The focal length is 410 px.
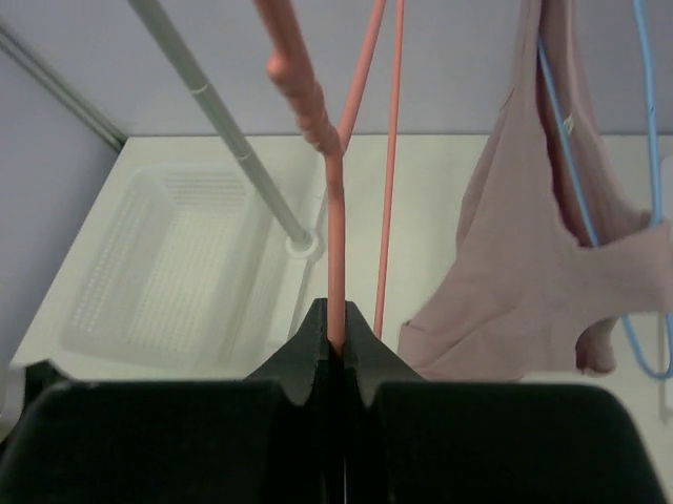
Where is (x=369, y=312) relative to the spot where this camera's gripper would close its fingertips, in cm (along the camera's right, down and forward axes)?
(4.5, 6.3, 46.2)

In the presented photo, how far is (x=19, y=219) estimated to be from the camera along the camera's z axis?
776mm

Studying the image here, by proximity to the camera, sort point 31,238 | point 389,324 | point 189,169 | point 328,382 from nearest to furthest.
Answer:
point 328,382
point 389,324
point 189,169
point 31,238

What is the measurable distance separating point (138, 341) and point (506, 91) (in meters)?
0.708

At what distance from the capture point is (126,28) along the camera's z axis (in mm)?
653

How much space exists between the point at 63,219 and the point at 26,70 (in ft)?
0.943

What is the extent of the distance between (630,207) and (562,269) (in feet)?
0.301

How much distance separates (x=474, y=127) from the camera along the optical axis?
27.29 inches

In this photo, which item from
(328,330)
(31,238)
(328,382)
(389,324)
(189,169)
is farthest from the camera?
(31,238)

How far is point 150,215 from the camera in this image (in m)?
0.756

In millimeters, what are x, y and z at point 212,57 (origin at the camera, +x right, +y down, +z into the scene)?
(-210, -327, 670)

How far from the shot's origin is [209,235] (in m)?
0.746

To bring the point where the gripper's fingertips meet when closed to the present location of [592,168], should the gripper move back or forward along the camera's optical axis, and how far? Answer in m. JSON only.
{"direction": "forward", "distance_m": 0.123}

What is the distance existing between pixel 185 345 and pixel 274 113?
0.443 meters

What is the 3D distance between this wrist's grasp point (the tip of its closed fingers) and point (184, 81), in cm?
31.0

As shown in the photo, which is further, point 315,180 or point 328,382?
point 315,180

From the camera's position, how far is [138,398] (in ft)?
0.110

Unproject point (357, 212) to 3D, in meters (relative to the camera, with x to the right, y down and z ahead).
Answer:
(0.027, -0.074, 0.694)

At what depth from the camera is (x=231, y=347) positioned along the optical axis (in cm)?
64.1

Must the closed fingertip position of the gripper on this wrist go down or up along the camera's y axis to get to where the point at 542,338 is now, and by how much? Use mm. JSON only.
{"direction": "down", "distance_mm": 58}

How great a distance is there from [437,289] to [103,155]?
0.812m

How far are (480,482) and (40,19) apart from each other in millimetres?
916

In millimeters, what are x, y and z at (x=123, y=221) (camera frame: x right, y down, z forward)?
(-375, -61, 707)

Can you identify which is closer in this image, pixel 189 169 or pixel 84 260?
pixel 189 169

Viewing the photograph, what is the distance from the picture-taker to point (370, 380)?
0.078 m

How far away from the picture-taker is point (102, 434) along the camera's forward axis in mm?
32

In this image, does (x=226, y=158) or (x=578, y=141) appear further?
(x=226, y=158)
